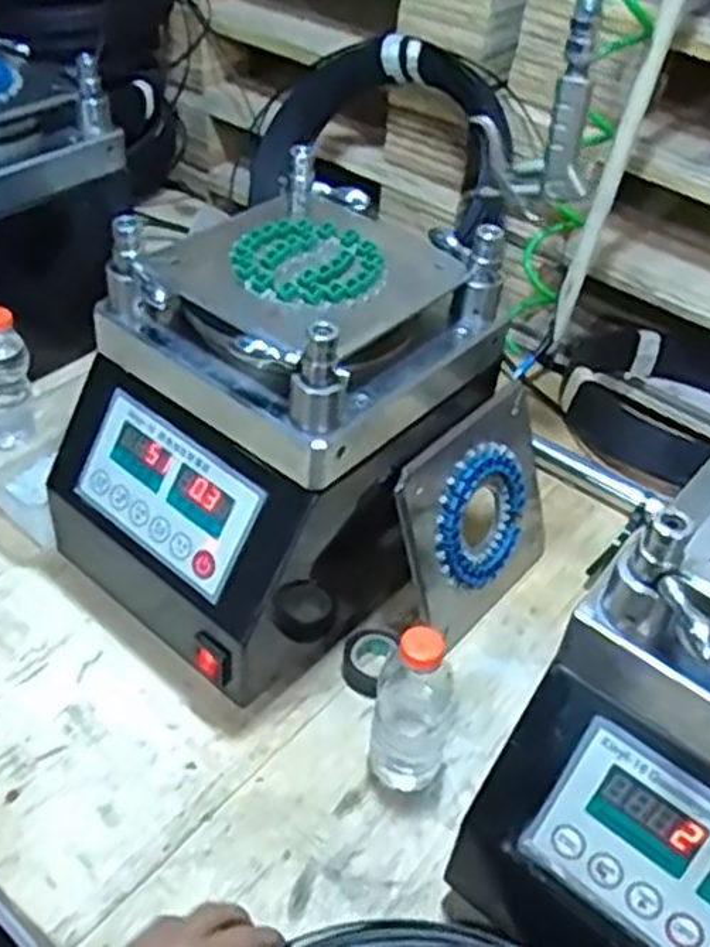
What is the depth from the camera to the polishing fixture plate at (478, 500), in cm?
73.1
